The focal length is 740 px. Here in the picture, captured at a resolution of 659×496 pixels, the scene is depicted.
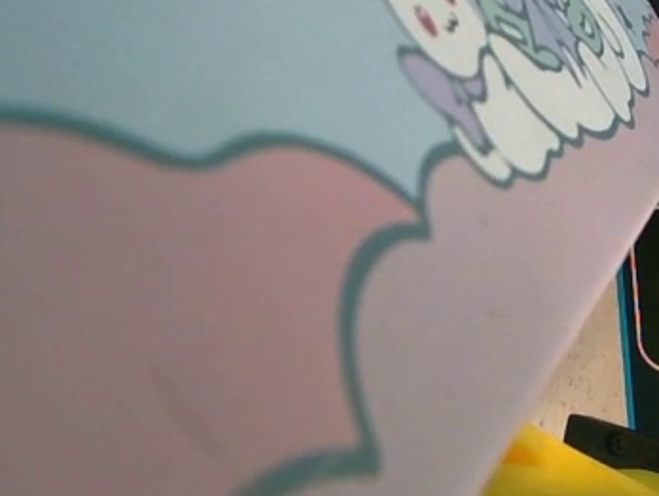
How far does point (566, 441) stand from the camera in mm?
193

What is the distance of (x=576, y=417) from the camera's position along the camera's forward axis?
19.6cm

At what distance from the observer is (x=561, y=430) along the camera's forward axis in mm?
419

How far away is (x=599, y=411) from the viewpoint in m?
0.491
